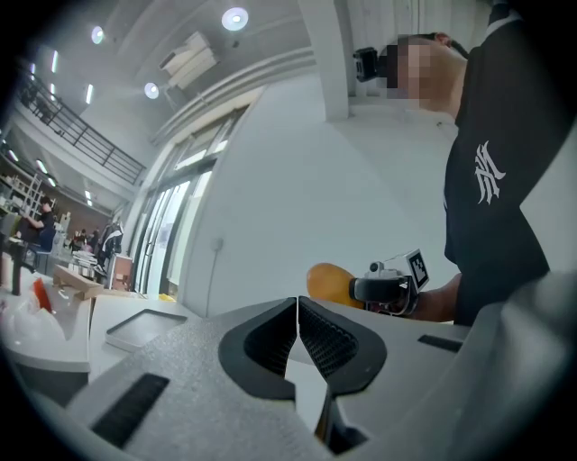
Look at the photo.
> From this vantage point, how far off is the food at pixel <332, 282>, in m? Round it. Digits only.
0.16
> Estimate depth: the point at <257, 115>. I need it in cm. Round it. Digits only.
153
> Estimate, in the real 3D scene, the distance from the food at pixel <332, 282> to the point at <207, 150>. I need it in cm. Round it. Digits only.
310
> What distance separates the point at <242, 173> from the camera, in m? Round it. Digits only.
1.14
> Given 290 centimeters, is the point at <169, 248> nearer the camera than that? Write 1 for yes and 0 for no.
1
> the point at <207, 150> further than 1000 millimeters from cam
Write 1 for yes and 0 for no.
1
